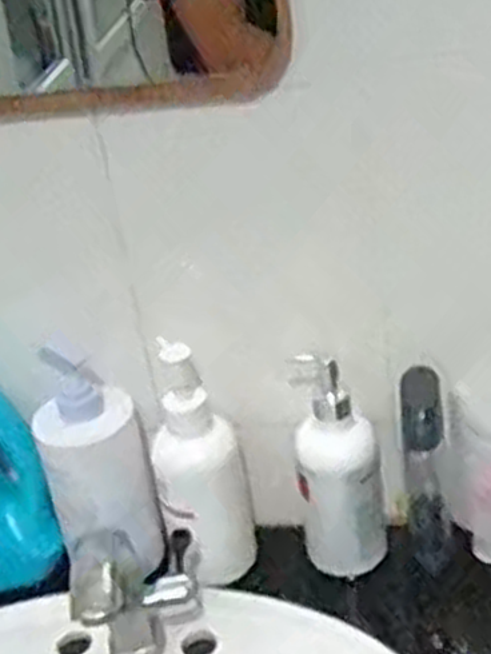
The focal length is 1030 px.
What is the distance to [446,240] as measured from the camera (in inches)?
31.25

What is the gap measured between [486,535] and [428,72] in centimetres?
38.2

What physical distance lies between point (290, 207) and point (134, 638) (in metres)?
0.353

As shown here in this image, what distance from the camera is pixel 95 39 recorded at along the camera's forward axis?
6.166 ft

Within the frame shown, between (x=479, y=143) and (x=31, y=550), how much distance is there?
0.507 m

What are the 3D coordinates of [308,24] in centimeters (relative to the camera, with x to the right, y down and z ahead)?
(4.4, -20.7, 69.4)

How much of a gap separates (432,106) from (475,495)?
32.3cm

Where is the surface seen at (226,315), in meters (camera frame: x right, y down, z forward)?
(-0.016, -0.010, 0.881)

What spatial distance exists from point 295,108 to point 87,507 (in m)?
0.362

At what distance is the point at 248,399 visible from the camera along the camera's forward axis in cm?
90.7

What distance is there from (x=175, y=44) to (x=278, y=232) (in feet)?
2.073

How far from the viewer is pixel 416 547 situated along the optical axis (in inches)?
34.05

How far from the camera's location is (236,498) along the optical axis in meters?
0.891

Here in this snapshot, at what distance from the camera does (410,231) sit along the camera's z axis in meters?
0.798

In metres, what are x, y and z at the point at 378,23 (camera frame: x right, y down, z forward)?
(0.090, -0.206, 0.687)

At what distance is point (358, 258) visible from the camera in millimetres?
823

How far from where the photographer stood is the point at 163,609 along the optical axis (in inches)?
31.43

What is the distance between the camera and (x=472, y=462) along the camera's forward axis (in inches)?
32.95
